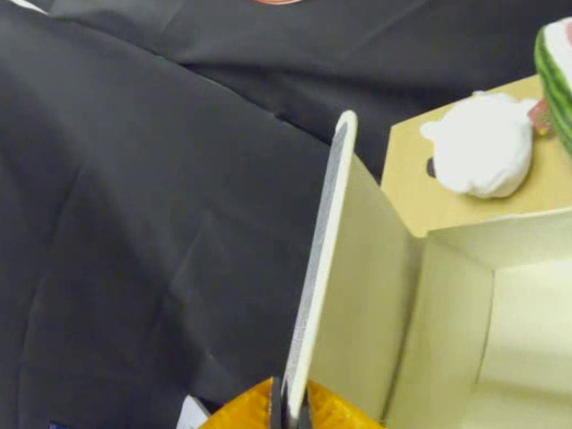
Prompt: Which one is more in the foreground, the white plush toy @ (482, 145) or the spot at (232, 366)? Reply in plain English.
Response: Going with the white plush toy @ (482, 145).

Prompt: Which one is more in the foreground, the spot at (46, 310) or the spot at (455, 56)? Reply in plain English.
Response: Going with the spot at (455, 56).

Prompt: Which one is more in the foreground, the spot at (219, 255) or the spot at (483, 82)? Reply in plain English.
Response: Going with the spot at (483, 82).

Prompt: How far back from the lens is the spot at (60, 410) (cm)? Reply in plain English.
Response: Maybe 68.4 centimeters.

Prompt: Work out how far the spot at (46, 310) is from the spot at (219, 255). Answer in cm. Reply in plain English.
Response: Estimated: 48.8 centimeters.

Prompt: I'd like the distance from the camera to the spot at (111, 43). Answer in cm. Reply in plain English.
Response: Its depth is about 72.2 centimeters.

